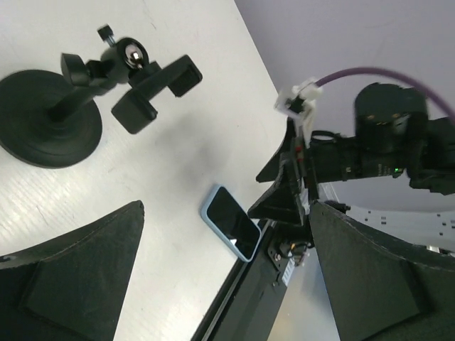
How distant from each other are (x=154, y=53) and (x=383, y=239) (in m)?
0.453

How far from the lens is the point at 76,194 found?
32.9 centimetres

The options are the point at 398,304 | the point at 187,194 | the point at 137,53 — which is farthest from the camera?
the point at 187,194

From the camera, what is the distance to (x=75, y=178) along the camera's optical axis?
332 mm

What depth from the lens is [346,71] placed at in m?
0.677

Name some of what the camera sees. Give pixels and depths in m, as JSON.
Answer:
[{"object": "phone stand", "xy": [50, 128], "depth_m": 0.302}]

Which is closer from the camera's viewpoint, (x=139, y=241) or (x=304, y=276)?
(x=139, y=241)

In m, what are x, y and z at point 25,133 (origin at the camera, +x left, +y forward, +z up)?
(0.212, 0.286, 0.043)

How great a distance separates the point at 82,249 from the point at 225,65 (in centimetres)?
55.9

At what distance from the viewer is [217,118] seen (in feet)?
1.768

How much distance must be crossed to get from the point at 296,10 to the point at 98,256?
0.721 meters

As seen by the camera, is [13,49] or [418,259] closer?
[418,259]

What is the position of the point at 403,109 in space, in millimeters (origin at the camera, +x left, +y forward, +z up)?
(-174, 276, 65)

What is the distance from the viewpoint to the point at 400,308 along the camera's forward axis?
2.79 inches

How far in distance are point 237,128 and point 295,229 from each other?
25.3cm

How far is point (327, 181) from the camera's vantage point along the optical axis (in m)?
0.370

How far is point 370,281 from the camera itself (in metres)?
0.086

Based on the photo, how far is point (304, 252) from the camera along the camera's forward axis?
0.696 m
